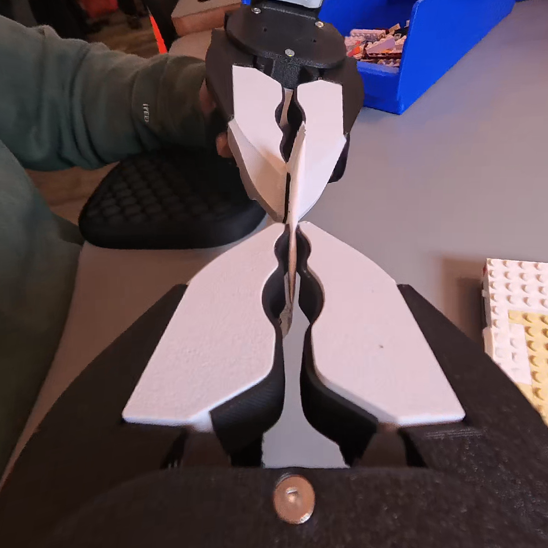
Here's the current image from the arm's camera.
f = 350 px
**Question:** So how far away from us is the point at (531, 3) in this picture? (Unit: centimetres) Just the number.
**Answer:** 41.9

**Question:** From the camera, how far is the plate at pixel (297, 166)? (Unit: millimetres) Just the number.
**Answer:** 139

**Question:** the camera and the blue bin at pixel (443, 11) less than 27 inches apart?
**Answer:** Yep.

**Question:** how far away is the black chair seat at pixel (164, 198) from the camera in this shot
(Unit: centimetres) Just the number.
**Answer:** 32.0

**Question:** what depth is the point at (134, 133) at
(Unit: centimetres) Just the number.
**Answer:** 34.9

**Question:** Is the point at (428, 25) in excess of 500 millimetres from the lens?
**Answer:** Nope.

